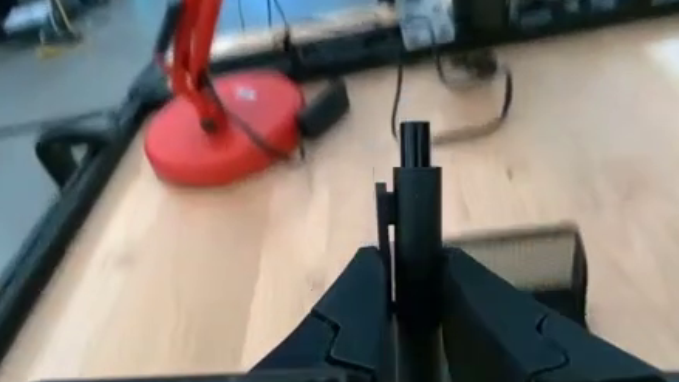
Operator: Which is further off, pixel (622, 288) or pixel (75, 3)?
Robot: Pixel (75, 3).
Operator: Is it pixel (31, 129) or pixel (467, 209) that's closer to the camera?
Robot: Pixel (467, 209).
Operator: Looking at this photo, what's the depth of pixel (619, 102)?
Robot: 369 millimetres.
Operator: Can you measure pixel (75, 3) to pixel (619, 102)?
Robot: 3994 millimetres.
